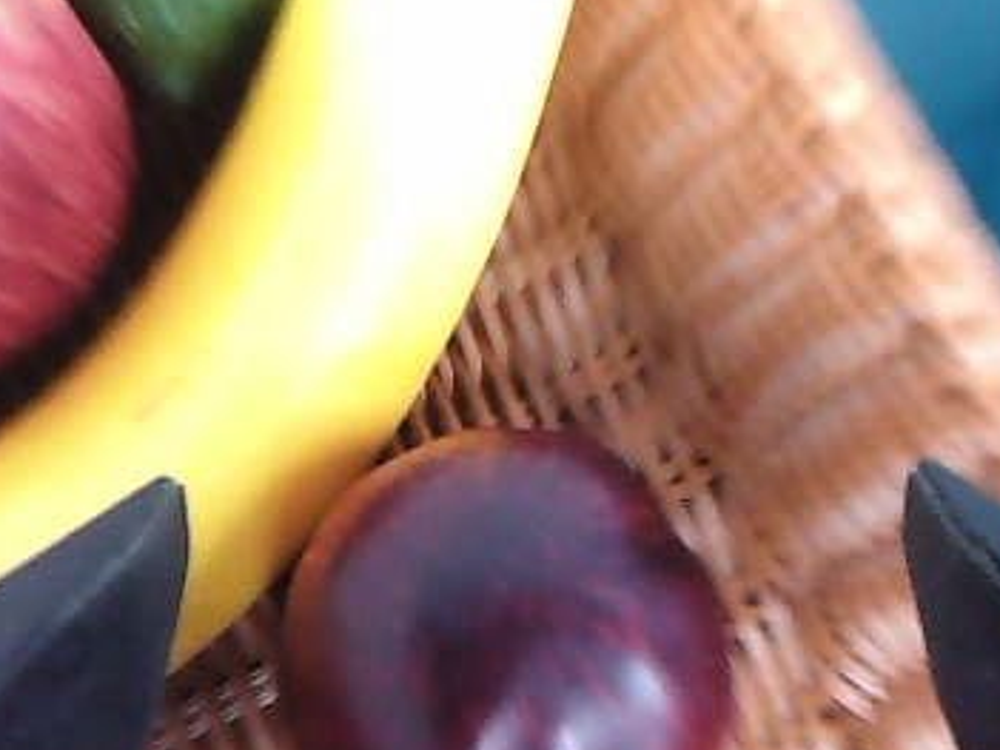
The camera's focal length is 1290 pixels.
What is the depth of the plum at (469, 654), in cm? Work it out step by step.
Actual span ≈ 5.7 cm
Edge pixels: (280, 654), (727, 654)
Apparent span = 727 - 280 = 447 px
Distance from the camera = focal length * actual span / apparent span = 1290 * 5.7 / 447 = 16.4 cm
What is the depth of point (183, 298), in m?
0.189
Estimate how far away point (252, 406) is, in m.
0.178
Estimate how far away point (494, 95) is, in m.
0.190
